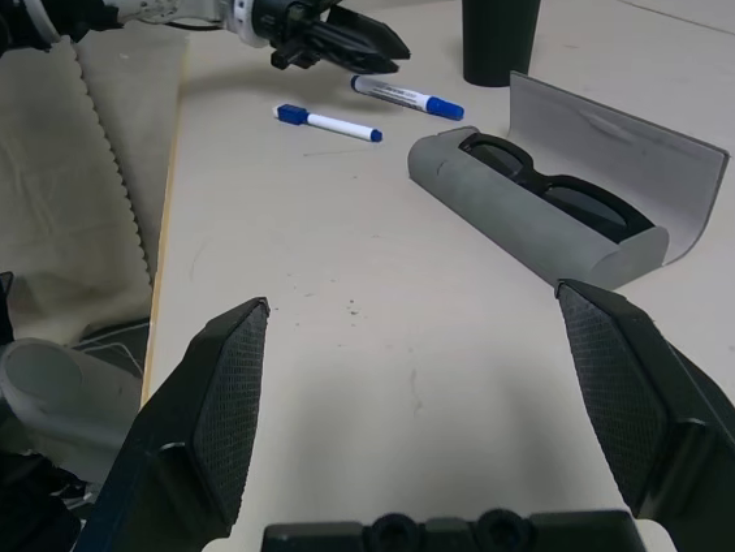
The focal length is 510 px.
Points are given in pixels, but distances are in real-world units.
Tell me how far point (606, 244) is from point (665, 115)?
0.752 feet

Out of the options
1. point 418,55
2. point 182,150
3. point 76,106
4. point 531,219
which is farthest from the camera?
point 76,106

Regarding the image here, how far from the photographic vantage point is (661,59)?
48.1 cm

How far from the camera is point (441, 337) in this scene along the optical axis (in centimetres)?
22.6

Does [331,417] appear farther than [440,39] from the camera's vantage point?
No

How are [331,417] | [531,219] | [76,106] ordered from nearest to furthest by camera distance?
[331,417] → [531,219] → [76,106]

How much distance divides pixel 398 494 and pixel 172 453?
0.110 m

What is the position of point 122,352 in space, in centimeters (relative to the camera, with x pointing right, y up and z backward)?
(-50.6, -15.8, -106.2)

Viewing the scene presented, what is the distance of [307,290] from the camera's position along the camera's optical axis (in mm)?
253

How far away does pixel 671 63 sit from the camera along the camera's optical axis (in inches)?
18.53

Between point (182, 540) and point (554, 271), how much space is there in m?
0.204

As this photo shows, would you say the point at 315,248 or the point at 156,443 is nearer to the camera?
the point at 156,443

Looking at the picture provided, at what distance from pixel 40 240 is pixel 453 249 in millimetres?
1047

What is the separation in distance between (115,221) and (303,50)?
2.712 feet

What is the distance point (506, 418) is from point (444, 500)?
4.2 centimetres

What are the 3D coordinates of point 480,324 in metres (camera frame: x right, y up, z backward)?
(0.051, -0.022, -0.231)

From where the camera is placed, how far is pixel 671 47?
50.6 centimetres

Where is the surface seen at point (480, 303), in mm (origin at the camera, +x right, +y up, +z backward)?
(53, -13, -241)

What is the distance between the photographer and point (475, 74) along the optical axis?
0.441 meters

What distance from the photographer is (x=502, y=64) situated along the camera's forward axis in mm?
426

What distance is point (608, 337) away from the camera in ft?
0.333

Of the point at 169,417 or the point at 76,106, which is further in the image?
the point at 76,106

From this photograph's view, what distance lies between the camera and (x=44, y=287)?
109.3 centimetres
